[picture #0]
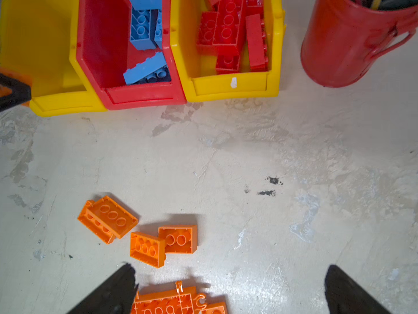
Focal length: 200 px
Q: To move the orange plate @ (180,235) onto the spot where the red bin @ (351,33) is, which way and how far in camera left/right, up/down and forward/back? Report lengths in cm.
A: 17.7 to the right, 19.8 up, 8.4 back
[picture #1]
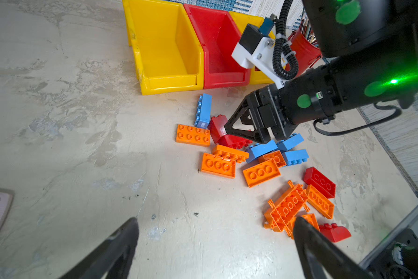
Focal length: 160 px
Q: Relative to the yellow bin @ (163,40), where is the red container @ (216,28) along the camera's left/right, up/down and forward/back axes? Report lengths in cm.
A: 12.9 to the right, 4.8 up, 3.4 forward
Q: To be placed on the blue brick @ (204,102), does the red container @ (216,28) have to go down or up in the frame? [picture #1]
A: down
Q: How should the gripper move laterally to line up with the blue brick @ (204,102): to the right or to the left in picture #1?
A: left
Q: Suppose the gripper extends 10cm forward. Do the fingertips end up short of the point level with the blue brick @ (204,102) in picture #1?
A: yep
